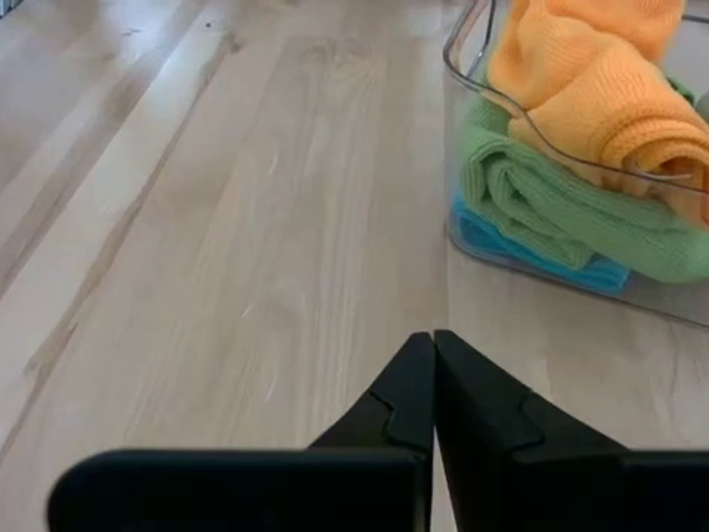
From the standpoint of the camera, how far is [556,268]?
24.3 cm

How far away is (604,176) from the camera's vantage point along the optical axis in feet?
0.59

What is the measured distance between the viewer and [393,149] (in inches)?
12.93

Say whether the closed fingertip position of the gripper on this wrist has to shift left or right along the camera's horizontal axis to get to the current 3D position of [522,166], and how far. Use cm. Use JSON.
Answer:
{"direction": "right", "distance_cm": 5.6}

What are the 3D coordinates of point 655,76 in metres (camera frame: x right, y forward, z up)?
(0.111, 0.168, 0.070)

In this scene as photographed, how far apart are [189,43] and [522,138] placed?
34.8cm

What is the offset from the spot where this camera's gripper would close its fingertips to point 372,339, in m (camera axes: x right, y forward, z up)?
(-0.008, 0.127, -0.017)

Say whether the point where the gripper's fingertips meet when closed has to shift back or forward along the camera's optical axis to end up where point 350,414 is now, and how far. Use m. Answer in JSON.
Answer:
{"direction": "back", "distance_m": 0.041}

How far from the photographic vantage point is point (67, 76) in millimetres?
403

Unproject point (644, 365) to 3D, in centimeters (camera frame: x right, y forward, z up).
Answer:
(14.0, 22.0, -4.8)

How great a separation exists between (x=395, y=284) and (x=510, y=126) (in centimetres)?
9.8

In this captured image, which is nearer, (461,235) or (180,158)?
(461,235)

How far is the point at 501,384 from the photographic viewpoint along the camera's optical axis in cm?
7.5

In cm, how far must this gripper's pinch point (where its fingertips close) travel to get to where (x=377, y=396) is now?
3.8

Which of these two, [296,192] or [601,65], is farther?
[296,192]

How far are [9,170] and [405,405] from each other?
1.180 feet

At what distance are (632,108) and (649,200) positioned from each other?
4.3 centimetres

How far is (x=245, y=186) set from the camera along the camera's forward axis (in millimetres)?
310

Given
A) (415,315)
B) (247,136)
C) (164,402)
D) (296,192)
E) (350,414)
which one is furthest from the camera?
(247,136)

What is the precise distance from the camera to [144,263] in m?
0.27

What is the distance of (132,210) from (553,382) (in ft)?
0.85

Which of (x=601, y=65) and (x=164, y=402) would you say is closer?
(x=601, y=65)

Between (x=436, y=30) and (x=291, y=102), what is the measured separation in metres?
0.17

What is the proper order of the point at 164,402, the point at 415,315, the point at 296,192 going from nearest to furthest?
1. the point at 164,402
2. the point at 415,315
3. the point at 296,192

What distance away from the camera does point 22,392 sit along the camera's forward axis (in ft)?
0.74

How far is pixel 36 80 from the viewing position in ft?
1.32

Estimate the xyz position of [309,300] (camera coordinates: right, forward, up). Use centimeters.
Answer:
(-2.3, 25.2, -1.8)
